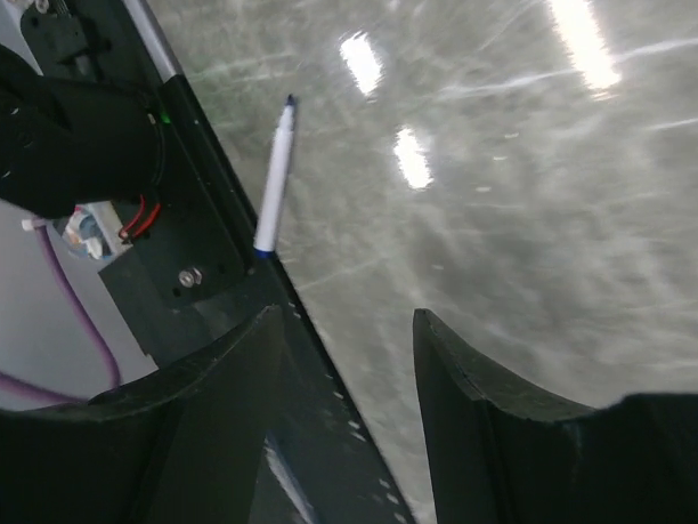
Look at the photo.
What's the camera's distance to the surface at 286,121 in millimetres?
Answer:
From the viewpoint of this photo, the surface at 286,121 is 231 millimeters away.
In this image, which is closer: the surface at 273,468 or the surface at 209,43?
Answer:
Looking at the surface at 273,468 and the surface at 209,43, what sits nearer the lens is the surface at 209,43.
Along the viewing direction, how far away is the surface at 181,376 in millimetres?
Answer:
From the viewpoint of this photo, the surface at 181,376 is 88 millimeters away.
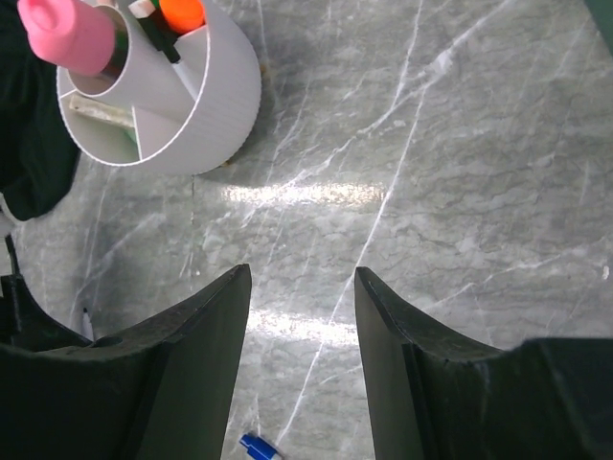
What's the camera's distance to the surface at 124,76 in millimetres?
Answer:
From the viewpoint of this photo, the surface at 124,76 is 241 millimeters away.
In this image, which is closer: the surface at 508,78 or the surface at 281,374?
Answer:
Looking at the surface at 508,78 and the surface at 281,374, what sits nearer the lens is the surface at 508,78.
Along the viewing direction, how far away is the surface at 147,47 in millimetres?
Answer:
From the viewpoint of this photo, the surface at 147,47 is 247 millimeters away.
